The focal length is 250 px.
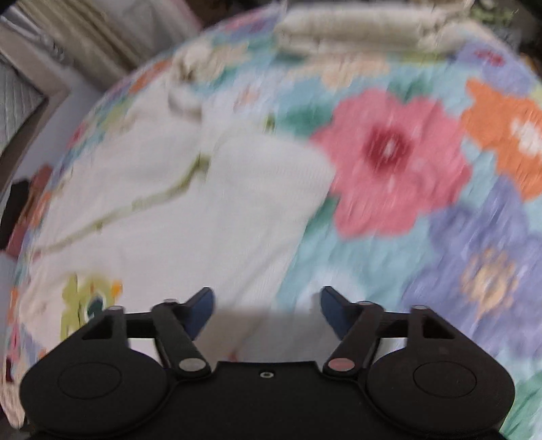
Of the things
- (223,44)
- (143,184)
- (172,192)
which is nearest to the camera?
(172,192)

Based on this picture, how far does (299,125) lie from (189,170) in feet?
0.408

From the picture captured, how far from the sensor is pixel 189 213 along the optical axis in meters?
0.241

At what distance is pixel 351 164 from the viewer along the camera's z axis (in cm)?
20.0

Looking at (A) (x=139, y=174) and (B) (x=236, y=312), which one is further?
(A) (x=139, y=174)

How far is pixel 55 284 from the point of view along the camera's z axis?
0.337m

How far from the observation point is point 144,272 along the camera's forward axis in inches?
9.57

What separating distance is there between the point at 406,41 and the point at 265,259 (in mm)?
311

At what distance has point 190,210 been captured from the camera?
0.241 meters

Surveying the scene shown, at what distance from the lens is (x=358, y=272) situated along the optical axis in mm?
173

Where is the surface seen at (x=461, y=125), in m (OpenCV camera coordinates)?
(0.176, -0.100, 0.162)

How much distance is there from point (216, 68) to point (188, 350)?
49.9 cm

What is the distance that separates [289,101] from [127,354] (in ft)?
0.949

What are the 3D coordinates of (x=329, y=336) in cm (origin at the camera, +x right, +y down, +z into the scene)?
(4.4, 7.0, 16.2)

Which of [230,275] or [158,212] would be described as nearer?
[230,275]

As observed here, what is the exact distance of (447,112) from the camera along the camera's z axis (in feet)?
0.559

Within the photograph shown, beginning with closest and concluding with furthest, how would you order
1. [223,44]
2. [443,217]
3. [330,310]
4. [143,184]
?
1. [330,310]
2. [443,217]
3. [143,184]
4. [223,44]

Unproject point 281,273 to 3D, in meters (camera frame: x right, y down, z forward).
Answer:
(0.012, 0.030, 0.194)

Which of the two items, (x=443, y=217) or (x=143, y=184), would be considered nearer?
(x=443, y=217)

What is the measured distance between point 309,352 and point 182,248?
0.146 meters

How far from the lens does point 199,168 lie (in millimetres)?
256

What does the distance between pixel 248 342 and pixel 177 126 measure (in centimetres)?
30.0

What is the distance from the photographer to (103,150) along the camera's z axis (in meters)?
0.418
